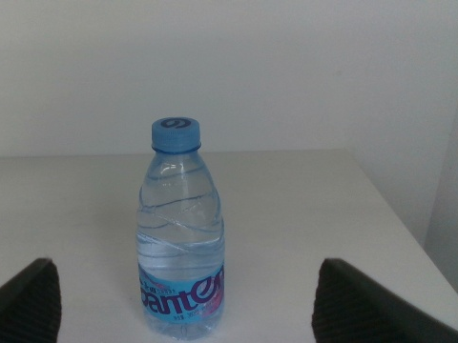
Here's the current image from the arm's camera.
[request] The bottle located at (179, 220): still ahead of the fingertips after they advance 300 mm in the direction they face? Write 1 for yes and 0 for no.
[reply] 0
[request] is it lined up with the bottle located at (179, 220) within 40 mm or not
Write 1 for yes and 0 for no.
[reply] 0
